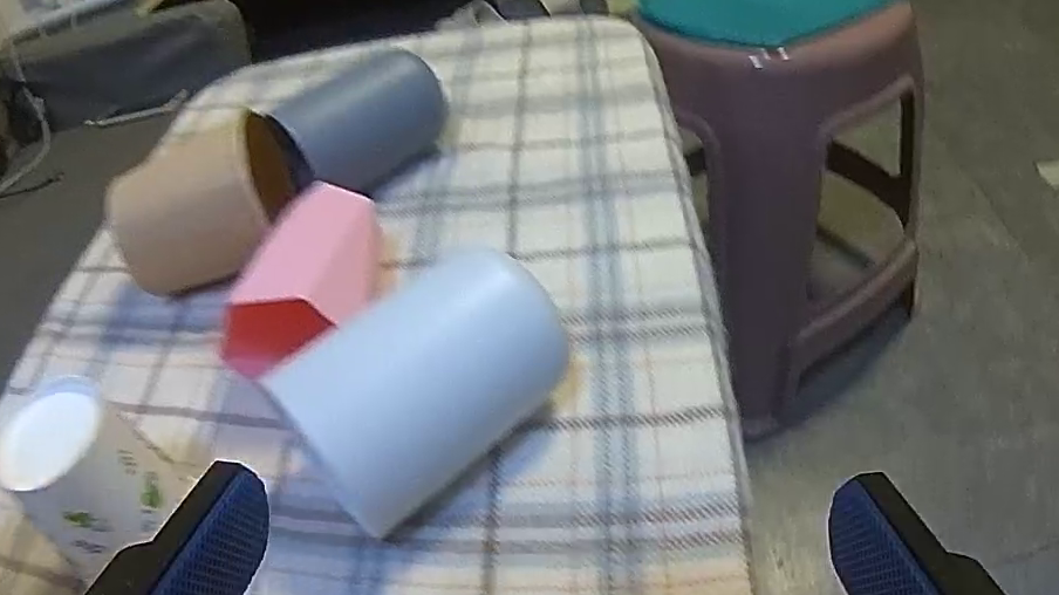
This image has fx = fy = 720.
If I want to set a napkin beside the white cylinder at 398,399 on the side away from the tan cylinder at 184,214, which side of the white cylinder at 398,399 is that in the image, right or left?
Right
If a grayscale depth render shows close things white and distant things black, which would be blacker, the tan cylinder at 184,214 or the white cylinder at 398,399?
The tan cylinder
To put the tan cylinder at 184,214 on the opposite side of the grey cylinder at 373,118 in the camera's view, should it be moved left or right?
Right
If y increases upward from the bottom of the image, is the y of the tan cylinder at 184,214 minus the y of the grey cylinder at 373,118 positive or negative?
Negative
